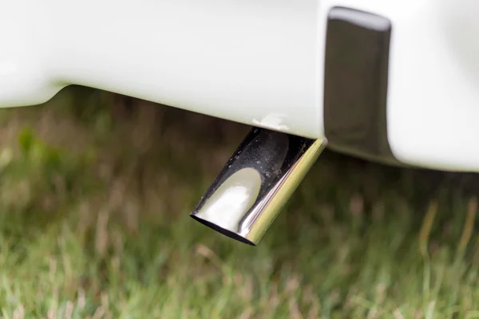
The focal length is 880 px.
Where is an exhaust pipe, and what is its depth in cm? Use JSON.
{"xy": [257, 183], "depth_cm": 84.6}
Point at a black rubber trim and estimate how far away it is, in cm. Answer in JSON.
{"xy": [357, 82], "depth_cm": 74.7}
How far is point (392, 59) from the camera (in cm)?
72.8
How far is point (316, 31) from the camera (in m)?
0.750
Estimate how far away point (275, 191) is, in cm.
84.5
